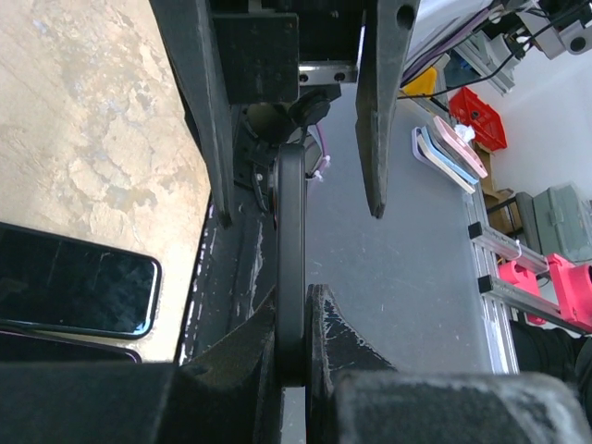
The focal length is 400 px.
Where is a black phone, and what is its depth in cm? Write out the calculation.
Position in the image: (16, 277)
Opposite edges: (37, 329), (49, 233)
Span in pixels = sqrt((49 - 37)^2 + (329 - 233)^2) = 97 px
Actual span: about 7.6 cm
Depth = focal length * actual span / span in pixels = 400 * 7.6 / 97 = 31.3 cm
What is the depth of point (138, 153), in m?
0.410
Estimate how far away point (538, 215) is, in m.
2.144
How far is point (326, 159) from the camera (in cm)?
58.0
